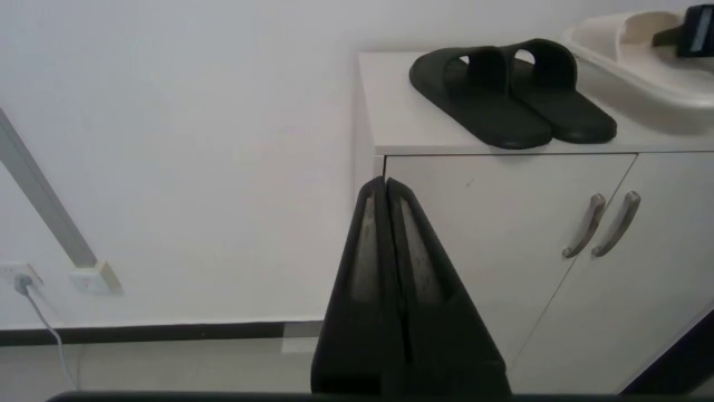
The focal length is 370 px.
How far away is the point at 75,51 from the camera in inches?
17.98

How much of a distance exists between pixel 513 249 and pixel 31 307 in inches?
36.62

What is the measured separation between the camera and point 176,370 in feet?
2.615

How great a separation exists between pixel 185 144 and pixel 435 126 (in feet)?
1.312

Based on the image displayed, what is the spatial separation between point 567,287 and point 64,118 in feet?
2.290

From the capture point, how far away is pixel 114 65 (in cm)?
47.0

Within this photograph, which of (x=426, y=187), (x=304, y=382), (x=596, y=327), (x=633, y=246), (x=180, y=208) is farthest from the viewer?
(x=304, y=382)

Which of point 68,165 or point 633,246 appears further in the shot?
point 68,165

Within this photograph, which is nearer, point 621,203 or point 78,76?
point 621,203

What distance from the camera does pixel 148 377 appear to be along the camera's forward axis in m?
0.785

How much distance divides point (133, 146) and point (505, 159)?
0.518m

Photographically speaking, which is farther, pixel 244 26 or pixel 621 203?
pixel 244 26

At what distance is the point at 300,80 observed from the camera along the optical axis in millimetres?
501

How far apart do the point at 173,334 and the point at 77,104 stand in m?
0.543

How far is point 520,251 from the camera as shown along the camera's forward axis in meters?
0.372

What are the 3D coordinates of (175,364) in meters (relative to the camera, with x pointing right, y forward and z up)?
(-0.395, 0.804, -0.355)

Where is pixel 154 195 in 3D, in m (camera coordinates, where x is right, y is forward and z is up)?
(-0.326, 0.596, 0.015)

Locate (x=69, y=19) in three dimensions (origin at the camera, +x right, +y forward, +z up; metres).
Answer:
(-0.342, 0.436, 0.224)

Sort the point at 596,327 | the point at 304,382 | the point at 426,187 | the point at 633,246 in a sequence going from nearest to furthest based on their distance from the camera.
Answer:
1. the point at 426,187
2. the point at 633,246
3. the point at 596,327
4. the point at 304,382

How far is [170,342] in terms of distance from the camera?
0.836 metres

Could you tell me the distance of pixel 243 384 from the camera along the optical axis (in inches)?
30.62

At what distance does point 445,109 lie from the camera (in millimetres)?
326
